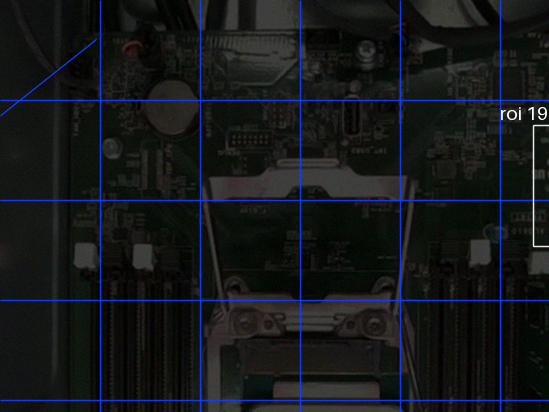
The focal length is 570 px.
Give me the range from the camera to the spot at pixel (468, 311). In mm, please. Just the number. 204
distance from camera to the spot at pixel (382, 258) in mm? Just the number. 212
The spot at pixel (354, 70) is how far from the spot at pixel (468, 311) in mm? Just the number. 99
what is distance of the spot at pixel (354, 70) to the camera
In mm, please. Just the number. 217
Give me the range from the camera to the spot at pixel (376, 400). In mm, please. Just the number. 147
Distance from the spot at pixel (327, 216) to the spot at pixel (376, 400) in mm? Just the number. 82
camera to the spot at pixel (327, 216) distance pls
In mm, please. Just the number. 214
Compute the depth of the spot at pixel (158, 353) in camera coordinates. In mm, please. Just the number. 212
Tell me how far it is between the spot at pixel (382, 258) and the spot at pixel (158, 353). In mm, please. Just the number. 91
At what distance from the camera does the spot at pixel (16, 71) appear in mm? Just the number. 192
